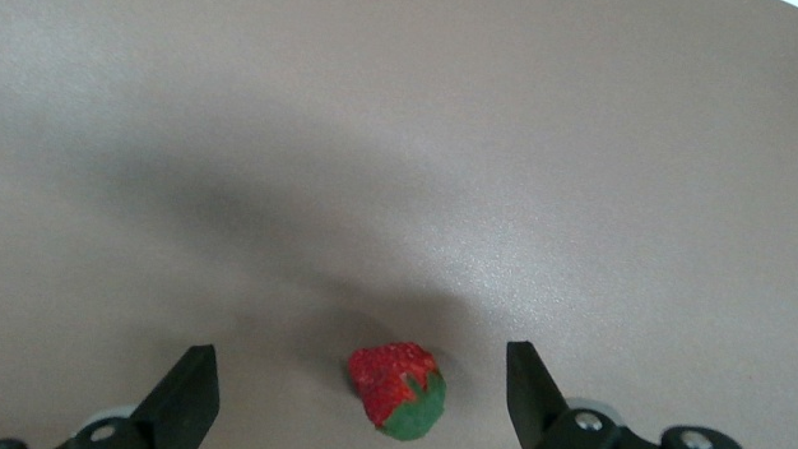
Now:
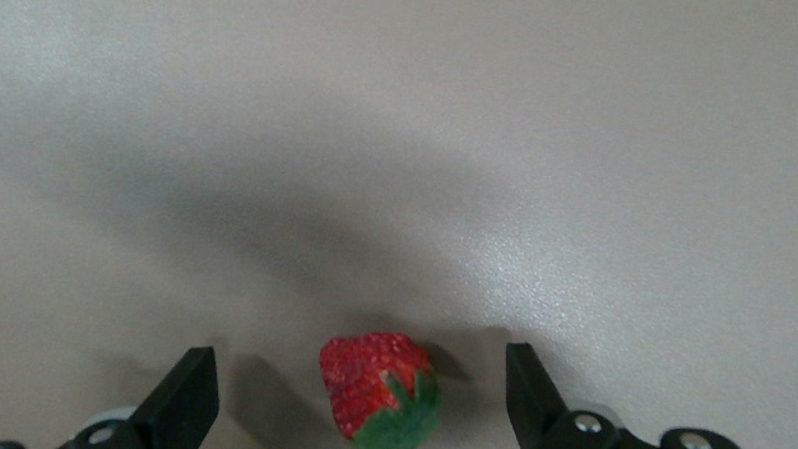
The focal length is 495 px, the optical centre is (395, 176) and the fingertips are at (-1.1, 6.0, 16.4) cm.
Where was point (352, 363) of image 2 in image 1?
[377, 369]
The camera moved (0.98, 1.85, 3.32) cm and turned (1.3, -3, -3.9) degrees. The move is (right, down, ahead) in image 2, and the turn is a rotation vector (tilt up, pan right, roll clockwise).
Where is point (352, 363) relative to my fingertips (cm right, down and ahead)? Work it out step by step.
Match in image 1: (377, 369)
Lens distortion: small
With the camera's turn undone = (377, 369) rotated by (-1.3, 3, 3.9) degrees = (389, 381)
Parallax in x = 389 − 352 = 37 px
Pixels from centre = 389 − 395 = -6 px
Depth = (focal length × move right − pixels from centre × move ahead) ÷ parallax = (495 × 0.98 − (-6) × 3.32) ÷ 37 = (485.1 − (-19.92)) ÷ 37 = 505.02 ÷ 37 = 13.6 cm
Right of the camera = (x − centre x) × depth ÷ focal length = (352 − 395) × 13.6 ÷ 495 = -1.2 cm
Down from the camera = (y − centre y) × depth ÷ focal length = (363 − 176) × 13.6 ÷ 495 = 5.1 cm
Offset = (right, down, depth) − fingertips = (-1.2, 5.1, 13.6) − (-1.1, 6.0, 16.4) = (-0.1, -0.9, -2.8) cm
Is that point where the fingertips would close? maybe
